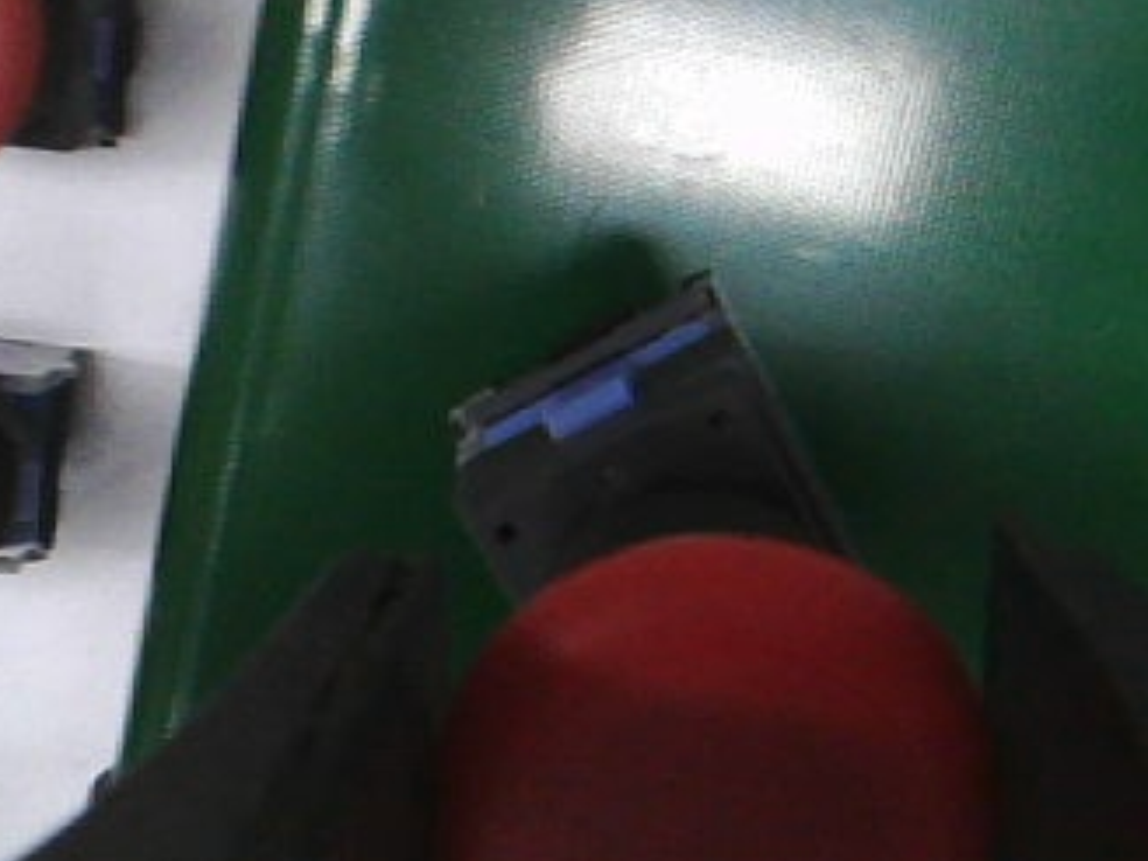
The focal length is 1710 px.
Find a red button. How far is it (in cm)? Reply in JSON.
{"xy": [715, 824], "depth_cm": 11.4}
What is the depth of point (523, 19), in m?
0.20
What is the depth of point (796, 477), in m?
0.15
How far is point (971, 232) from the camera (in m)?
0.21
